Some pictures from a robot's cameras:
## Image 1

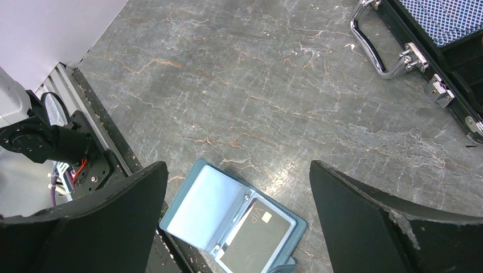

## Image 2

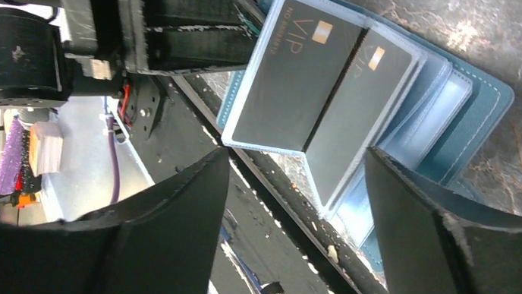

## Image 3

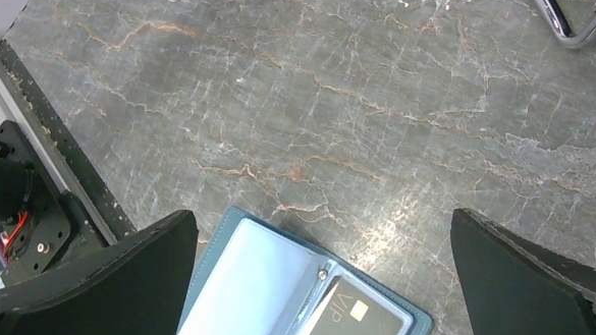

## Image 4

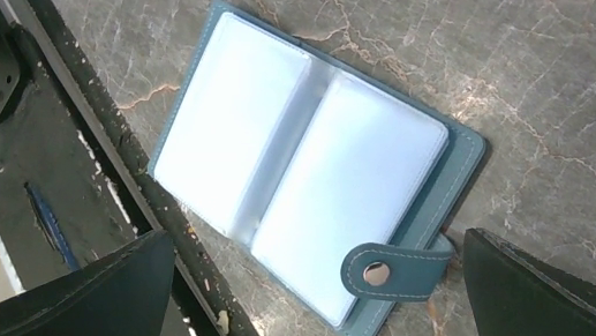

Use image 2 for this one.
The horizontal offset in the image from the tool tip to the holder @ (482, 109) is 7.8 cm right.
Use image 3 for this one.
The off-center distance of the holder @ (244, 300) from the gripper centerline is 5.3 cm left.
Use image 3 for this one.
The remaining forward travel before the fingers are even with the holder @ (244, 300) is 3.5 cm.
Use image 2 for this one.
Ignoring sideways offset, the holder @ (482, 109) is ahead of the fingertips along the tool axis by 0.8 cm.
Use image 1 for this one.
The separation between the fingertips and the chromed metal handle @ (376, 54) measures 23.8 cm.
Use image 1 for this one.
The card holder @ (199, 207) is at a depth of 29.8 cm.
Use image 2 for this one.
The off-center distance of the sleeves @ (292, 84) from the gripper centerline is 0.3 cm left.
